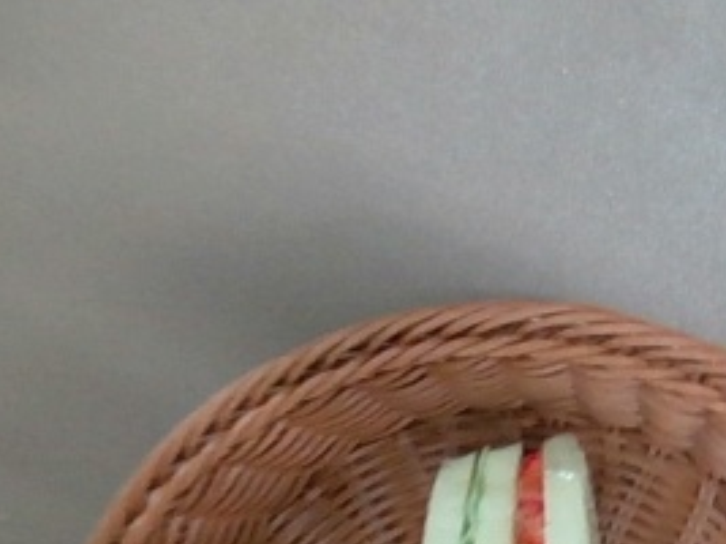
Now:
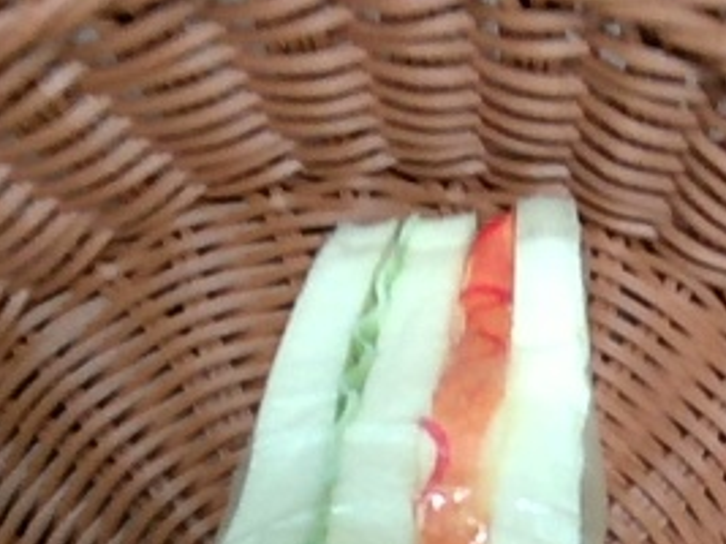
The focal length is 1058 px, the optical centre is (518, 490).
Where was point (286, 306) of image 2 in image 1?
[418, 510]
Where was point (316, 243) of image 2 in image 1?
[430, 468]
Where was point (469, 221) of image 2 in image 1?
[517, 452]
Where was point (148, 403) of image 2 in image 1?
out of view
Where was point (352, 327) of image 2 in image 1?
out of view
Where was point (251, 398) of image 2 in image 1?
out of view
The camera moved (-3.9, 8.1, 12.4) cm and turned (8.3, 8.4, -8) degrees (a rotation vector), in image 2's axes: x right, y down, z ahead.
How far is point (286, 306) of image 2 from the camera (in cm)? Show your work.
Same point in image 1: (418, 510)
Lens distortion: small
Corrected for the turn = (418, 510) rotated by (-8.3, -8.4, 8) degrees = (243, 641)
Disparity in y = 641 - 306 = 335 px
Pixels from centre = 641 - 490 = 151 px
Depth = (focal length · move down - pixels from centre · move ahead) / disparity = (1058 · 8.1 - 151 · 12.4) / 335 = (8569.8 - 1872.4) / 335 = 6697.4 / 335 = 20.0 cm
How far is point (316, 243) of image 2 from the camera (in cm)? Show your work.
Same point in image 1: (430, 468)
Lens distortion: small
Corrected for the turn = (430, 468) rotated by (-8.3, -8.4, 8) degrees = (263, 599)
Disparity in y = 599 - 243 = 356 px
Pixels from centre = 599 - 490 = 109 px
Depth = (focal length · move down - pixels from centre · move ahead) / disparity = (1058 · 8.1 - 109 · 12.4) / 356 = (8569.8 - 1351.6) / 356 = 7218.2 / 356 = 20.3 cm
